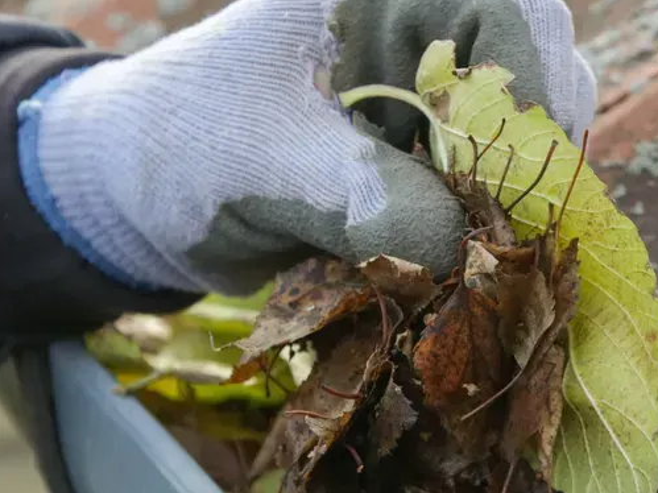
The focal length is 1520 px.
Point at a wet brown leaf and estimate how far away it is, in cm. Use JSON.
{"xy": [543, 369], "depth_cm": 43.0}
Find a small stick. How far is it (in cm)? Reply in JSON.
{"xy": [574, 179], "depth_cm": 43.0}
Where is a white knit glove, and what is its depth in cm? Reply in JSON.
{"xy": [273, 124], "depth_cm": 54.0}
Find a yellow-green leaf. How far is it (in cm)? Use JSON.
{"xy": [607, 284], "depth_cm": 43.3}
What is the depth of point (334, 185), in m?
0.501
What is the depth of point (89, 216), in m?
0.616
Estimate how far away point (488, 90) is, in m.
0.455
